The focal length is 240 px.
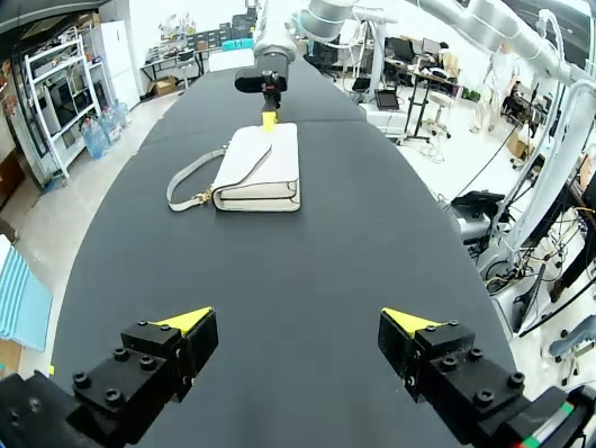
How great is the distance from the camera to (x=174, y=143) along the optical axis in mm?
556

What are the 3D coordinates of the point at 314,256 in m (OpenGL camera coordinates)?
(0.022, -0.043, -0.317)

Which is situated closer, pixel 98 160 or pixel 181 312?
pixel 181 312

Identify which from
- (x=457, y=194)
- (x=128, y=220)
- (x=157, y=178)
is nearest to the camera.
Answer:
(x=128, y=220)

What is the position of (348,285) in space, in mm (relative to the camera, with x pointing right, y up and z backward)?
(63, -77, -287)

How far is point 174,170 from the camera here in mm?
465

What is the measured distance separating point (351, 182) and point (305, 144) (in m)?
0.163

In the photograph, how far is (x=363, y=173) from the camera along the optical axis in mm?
446

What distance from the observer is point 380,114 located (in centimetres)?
188.2

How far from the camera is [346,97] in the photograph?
790 millimetres

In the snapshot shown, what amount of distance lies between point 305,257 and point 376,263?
97 millimetres

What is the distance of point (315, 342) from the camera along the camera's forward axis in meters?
0.239

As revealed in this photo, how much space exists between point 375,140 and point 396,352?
1.823 ft

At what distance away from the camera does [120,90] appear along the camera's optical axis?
10.007 feet

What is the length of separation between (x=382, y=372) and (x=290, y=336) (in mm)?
112

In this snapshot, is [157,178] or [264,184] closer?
[264,184]

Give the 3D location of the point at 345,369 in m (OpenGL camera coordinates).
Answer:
(0.051, -0.155, -0.216)

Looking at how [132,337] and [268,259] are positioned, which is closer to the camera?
[132,337]

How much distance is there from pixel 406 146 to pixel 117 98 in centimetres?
457.8

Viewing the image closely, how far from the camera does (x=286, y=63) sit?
1.435 ft

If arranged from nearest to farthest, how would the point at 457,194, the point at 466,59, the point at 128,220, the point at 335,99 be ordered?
1. the point at 128,220
2. the point at 335,99
3. the point at 457,194
4. the point at 466,59

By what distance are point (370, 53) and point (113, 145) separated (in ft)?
17.245

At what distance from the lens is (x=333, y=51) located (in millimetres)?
3755
